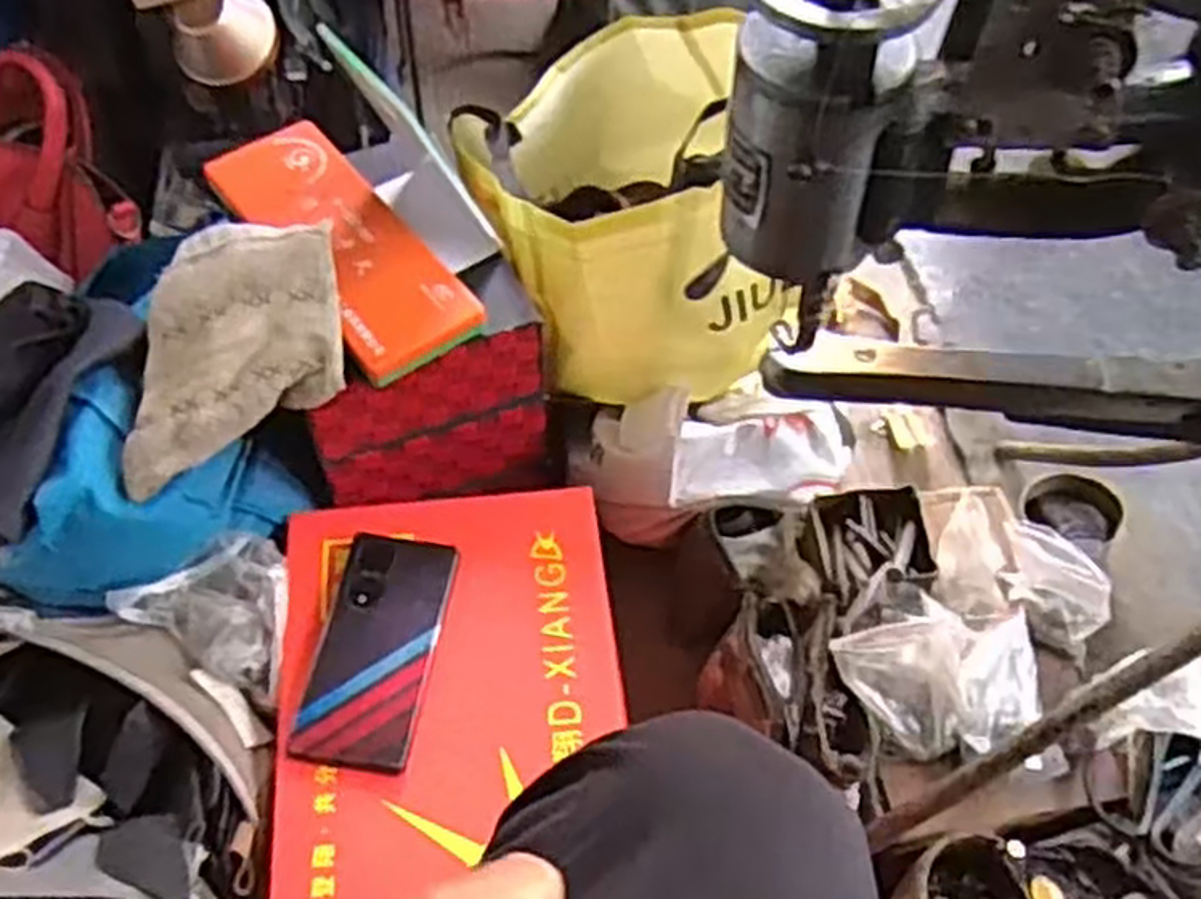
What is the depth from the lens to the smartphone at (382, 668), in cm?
74.0
